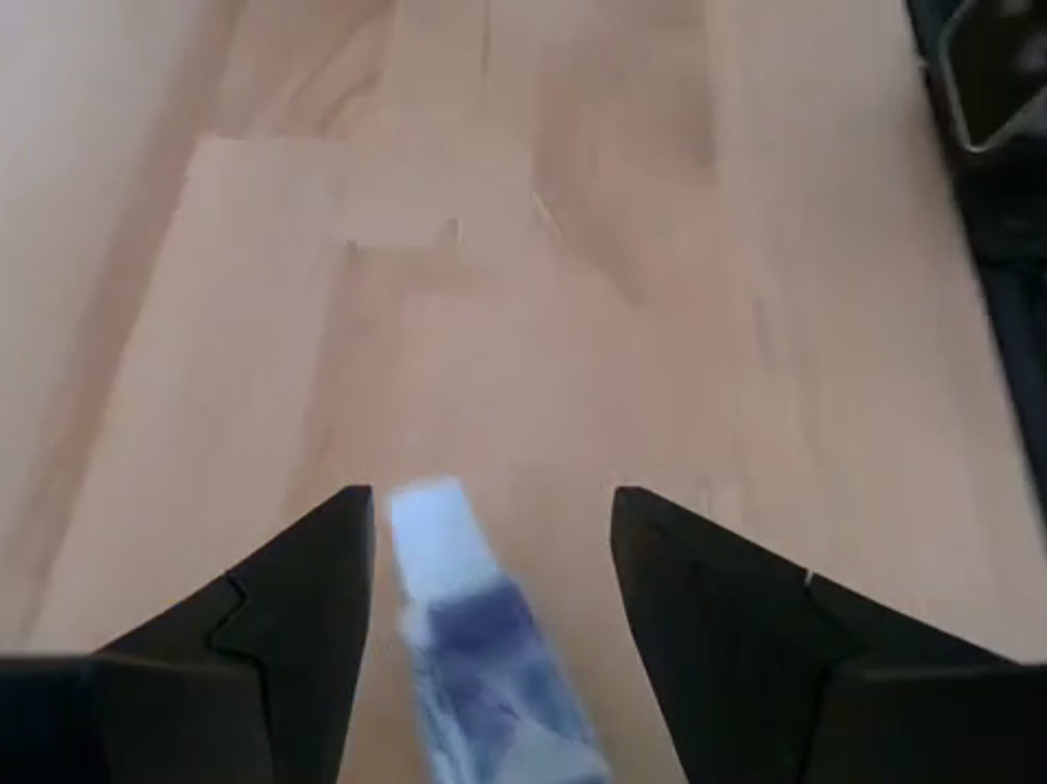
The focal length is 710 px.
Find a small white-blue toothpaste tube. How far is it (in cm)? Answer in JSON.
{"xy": [507, 732], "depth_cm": 11.7}
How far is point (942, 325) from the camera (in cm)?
16.4
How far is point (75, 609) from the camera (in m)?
0.143
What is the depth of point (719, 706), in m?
0.075
